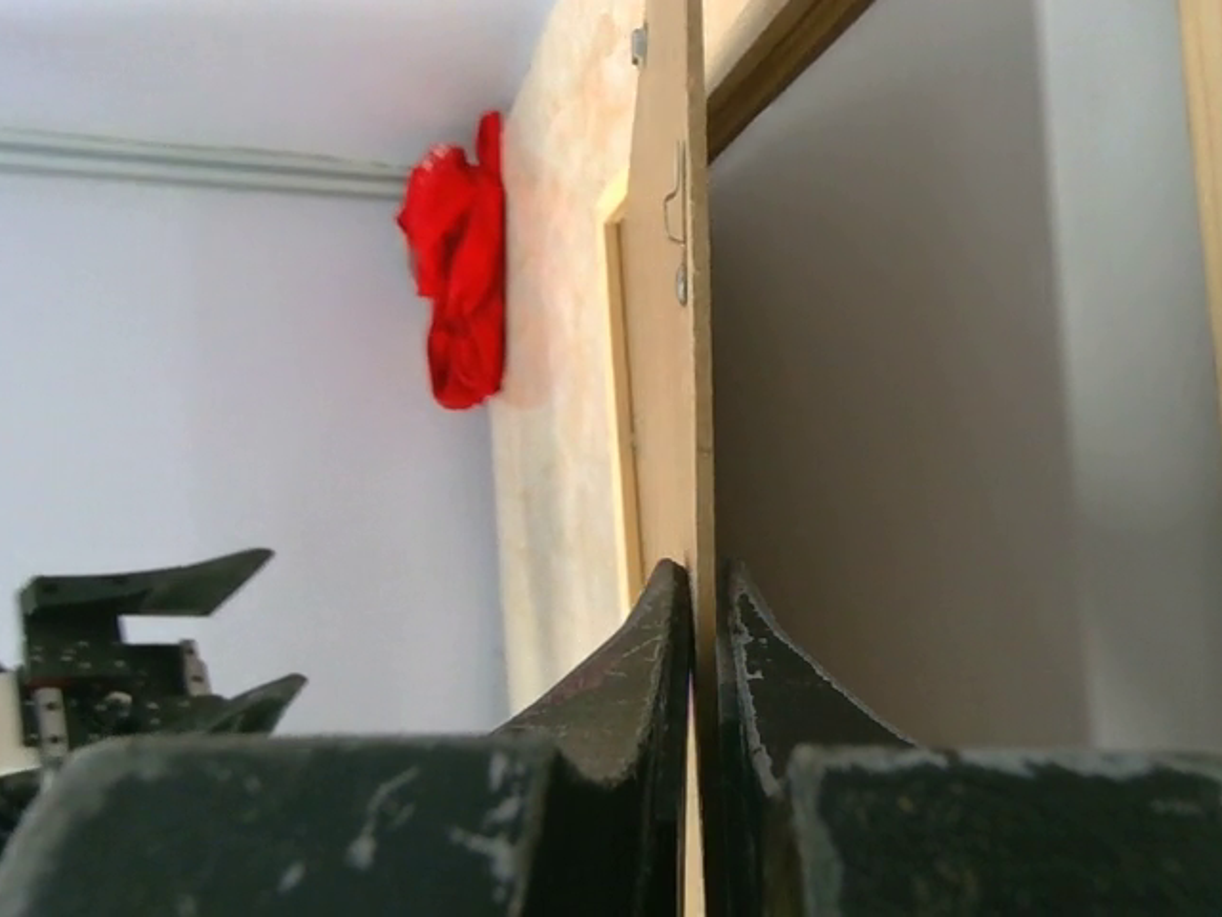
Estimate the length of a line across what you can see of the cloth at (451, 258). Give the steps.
Real span ≈ 23.8 cm
Edge pixels: (451, 146), (451, 407)
Span in pixels = 407 - 146 = 261 px
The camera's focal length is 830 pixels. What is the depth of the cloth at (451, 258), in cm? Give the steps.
Depth = focal length * real span / span in pixels = 830 * 23.8 / 261 = 75.7 cm
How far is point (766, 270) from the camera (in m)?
0.299
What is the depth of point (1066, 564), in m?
0.181
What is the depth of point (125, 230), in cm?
78.7
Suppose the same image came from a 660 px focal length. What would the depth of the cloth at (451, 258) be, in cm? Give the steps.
Depth = focal length * real span / span in pixels = 660 * 23.8 / 261 = 60.2 cm
